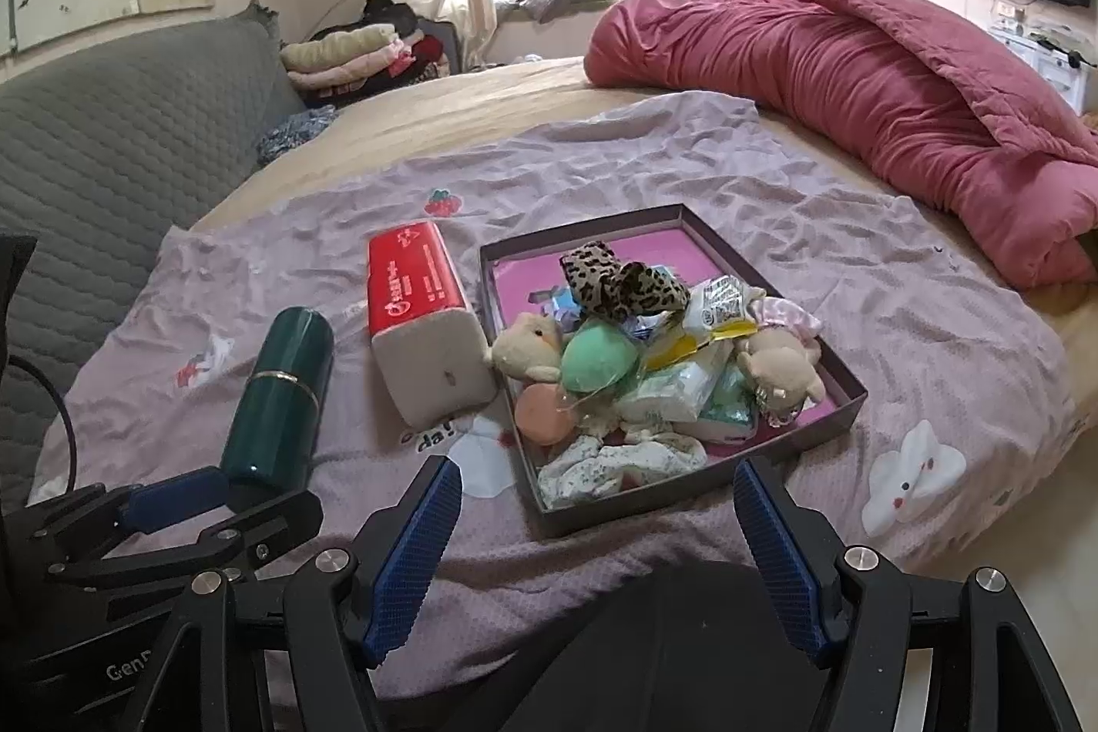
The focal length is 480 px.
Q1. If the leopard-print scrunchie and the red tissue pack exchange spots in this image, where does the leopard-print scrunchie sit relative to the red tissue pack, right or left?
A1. left

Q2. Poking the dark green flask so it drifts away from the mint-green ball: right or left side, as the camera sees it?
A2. right

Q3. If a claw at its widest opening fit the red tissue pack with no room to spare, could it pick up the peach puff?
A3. yes

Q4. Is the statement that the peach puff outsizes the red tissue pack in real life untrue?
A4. yes

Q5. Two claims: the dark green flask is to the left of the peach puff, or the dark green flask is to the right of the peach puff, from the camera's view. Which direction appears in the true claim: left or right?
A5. left

